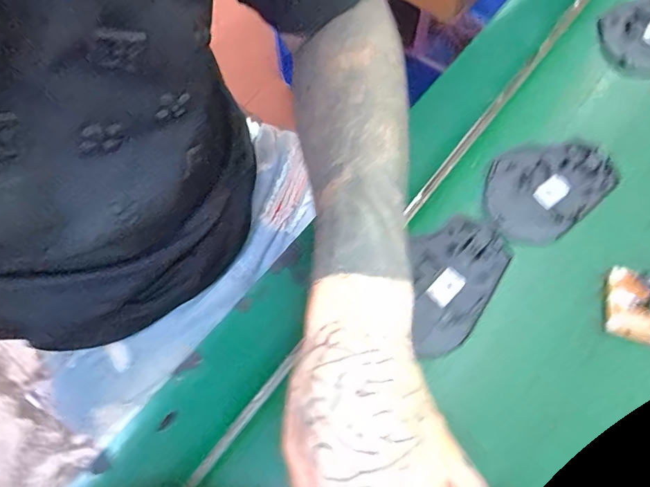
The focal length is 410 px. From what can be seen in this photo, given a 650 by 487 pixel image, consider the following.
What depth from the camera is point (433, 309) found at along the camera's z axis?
0.275m

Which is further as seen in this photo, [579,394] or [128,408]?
[128,408]

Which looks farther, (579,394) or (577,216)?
(577,216)

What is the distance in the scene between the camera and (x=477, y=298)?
0.281 metres

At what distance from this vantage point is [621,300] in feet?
0.904

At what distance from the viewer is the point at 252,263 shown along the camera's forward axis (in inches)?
17.95

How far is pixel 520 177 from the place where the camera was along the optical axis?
31.4cm

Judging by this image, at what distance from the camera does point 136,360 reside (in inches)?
16.22

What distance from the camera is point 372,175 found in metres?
0.227

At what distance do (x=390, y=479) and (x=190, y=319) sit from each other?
0.308m

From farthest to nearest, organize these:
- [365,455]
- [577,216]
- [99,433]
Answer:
[99,433] → [577,216] → [365,455]

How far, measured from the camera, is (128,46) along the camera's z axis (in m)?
0.195

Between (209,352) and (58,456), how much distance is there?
3.137ft

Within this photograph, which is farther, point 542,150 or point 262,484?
point 542,150

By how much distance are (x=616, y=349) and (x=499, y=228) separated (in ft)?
0.364

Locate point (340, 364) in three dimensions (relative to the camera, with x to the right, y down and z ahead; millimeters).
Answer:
(8, 57, 191)

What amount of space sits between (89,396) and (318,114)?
0.356 meters

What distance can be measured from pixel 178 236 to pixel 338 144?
203 millimetres

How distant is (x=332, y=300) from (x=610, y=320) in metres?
0.207

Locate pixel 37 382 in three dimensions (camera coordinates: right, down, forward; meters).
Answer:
(-0.695, 0.337, 0.998)

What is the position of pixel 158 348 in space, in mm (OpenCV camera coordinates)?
(-171, 108, 419)

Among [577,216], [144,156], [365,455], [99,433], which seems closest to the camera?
[365,455]

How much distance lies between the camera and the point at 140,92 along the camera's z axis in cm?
22.5
